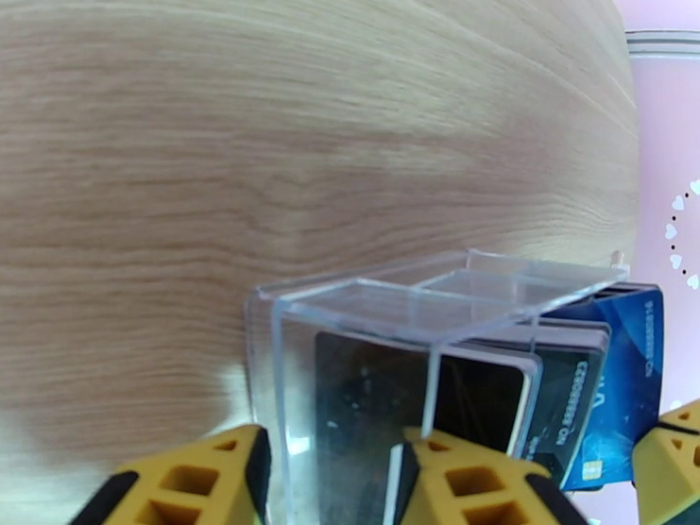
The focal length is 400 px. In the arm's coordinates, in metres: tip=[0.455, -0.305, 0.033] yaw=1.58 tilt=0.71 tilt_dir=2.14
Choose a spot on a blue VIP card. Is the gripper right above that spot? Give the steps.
Blue VIP card: at (627, 397)
Where the gripper would land: (334, 440)
Offset right in the image ≈ 0.088 m
Offset up in the image ≈ -0.006 m (measured in the arm's xy plane; from this camera angle, the point appears above the landing spot)
Image right, in the arm's axes = (cos(yaw), sin(yaw)) = (cos(1.58), sin(1.58)) = (-0.009, 1.000)
Image up, in the arm's axes = (-sin(yaw), cos(yaw)) = (-1.000, -0.009)
Move = offset right × image right + offset up × image up = 0.088 × (-0.009, 1.000) + (-0.006) × (-1.000, -0.009) = (0.005, 0.088) m
Target = tip + move = (0.455, -0.305) + (0.005, 0.088) = (0.460, -0.217) m
Length of the move = √(0.005² + 0.088²) = 0.088 m
Lined up (within 0.02 m)? 0.088 ≥ 0.02, so no
